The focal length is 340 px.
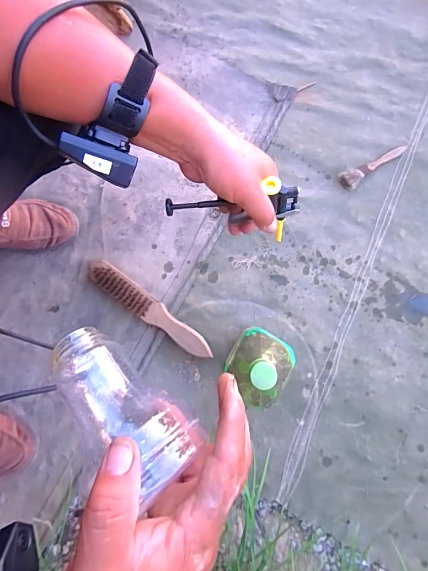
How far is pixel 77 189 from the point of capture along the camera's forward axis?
0.65 m

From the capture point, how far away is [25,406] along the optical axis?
0.59 meters

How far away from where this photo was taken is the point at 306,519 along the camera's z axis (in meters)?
0.57

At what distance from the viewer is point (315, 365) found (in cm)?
60.3

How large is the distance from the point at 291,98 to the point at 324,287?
39.8 cm

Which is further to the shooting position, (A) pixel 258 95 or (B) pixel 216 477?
(A) pixel 258 95

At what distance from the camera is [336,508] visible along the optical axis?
57.7cm

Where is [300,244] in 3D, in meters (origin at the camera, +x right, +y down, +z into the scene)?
(0.162, -0.083, 0.629)

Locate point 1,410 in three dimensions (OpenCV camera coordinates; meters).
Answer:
(-0.342, 0.192, 0.583)

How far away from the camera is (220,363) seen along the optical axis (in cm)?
59.3

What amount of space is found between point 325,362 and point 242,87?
583 millimetres

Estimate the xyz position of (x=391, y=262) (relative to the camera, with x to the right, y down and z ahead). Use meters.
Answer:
(0.321, -0.050, 0.618)

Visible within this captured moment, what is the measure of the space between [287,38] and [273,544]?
938 mm

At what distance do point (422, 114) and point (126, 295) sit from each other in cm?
67.8

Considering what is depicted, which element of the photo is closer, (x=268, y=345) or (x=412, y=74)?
(x=268, y=345)

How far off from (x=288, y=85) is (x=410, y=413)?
0.65m

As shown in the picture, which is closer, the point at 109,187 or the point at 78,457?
the point at 78,457

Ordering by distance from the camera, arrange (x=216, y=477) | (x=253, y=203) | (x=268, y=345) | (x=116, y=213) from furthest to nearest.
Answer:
(x=116, y=213) → (x=268, y=345) → (x=253, y=203) → (x=216, y=477)

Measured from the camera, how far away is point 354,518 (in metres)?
0.57

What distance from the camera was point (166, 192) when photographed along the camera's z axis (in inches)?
25.72

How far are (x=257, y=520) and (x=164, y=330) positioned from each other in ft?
1.02

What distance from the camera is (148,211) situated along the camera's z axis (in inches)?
25.22

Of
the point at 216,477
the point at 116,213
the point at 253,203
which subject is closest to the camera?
the point at 216,477
